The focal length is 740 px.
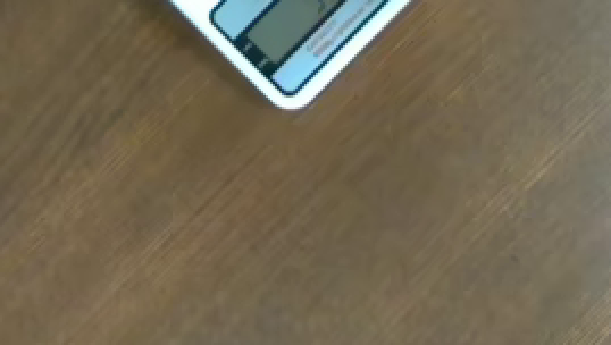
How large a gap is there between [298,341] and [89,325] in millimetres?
102

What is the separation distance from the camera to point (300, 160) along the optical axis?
0.36 m

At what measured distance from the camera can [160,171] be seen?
367 mm

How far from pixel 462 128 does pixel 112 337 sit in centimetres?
19.9

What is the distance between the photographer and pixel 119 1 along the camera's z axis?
369 millimetres

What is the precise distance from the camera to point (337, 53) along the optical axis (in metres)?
0.35

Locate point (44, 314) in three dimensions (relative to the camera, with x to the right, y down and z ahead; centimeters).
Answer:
(-12.8, 6.9, 36.8)

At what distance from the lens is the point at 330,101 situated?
0.36 meters

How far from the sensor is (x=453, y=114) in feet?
1.18

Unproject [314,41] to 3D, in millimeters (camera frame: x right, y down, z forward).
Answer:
(4, -62, 347)

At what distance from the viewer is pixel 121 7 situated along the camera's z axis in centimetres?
36.9

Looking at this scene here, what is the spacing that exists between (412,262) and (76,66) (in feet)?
0.63

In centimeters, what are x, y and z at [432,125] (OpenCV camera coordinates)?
(6.2, -2.3, 36.1)

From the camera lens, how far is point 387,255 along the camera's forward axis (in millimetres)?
362

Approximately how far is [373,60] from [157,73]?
0.11 m

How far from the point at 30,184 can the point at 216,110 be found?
100 mm

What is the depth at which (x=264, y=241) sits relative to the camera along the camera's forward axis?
0.36m

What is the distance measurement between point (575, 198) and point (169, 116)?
203mm
